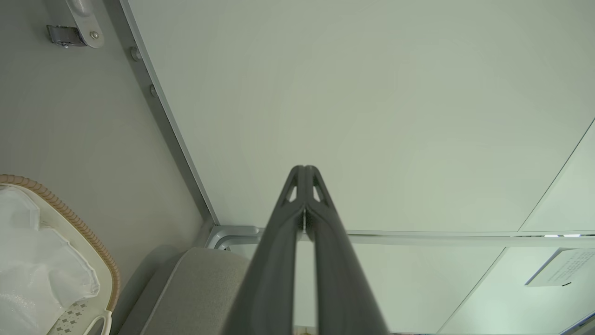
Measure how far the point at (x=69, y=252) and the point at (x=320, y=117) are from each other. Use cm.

56.7 cm

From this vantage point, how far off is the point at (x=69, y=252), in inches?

13.6 in

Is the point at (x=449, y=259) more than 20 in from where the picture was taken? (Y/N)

Y

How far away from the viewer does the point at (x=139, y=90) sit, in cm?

62.6 cm

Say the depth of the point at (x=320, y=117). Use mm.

607 mm

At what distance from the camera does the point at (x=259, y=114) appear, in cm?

61.9 cm

